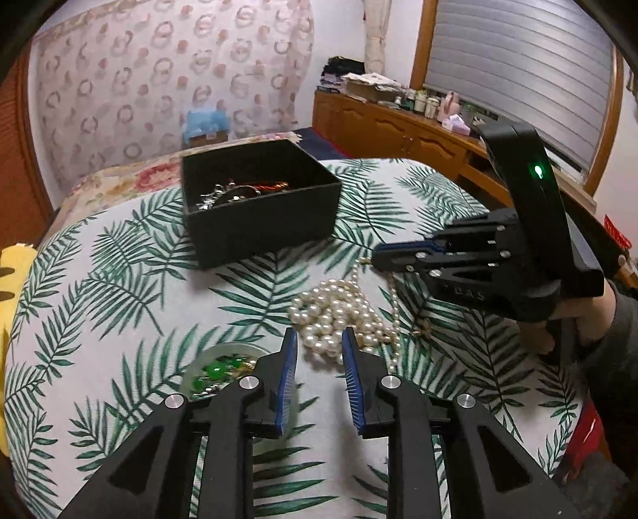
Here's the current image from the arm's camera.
Which is nearer to the camera, would you say: the black box at x=260, y=208 or the wooden sideboard at x=402, y=127?
=> Looks like the black box.
Which one is closer up, the point at x=337, y=143 or the point at x=484, y=159?
=> The nearer one is the point at x=484, y=159.
From where the camera is, is the point at x=496, y=93 the more distant one compared to the point at x=208, y=354? Write 1 for yes and 0 for no.
=> 1
